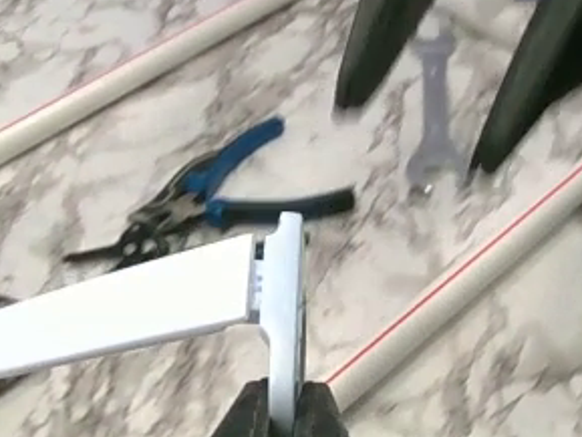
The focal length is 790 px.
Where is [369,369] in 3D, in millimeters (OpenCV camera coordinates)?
(47, 90, 461)

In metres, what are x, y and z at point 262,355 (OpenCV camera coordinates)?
(-0.018, 0.088, 0.503)

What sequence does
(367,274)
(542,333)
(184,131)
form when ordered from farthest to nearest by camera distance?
1. (184,131)
2. (367,274)
3. (542,333)

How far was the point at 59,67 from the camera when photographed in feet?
2.56

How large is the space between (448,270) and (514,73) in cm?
36.7

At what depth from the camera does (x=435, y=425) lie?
45.2cm

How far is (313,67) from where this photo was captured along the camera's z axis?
73.4 cm

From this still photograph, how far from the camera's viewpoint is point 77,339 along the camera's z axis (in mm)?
135

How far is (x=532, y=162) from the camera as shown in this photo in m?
0.61

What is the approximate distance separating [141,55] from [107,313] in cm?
62.4

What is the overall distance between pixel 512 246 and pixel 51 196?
1.179 ft

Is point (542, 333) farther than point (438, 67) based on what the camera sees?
No

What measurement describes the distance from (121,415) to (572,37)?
1.300 ft

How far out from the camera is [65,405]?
0.49m

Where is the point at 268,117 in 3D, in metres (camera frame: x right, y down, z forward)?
(-0.018, -0.084, 0.686)

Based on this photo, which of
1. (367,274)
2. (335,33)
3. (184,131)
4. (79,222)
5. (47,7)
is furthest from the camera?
(47,7)

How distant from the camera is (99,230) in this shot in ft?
1.99

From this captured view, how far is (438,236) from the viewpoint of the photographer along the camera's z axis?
563mm

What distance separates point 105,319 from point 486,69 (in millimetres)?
621

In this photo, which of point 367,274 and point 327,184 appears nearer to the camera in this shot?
point 367,274

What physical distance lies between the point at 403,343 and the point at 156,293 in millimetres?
359

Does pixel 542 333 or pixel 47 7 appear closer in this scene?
pixel 542 333

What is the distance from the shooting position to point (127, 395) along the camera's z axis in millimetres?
493
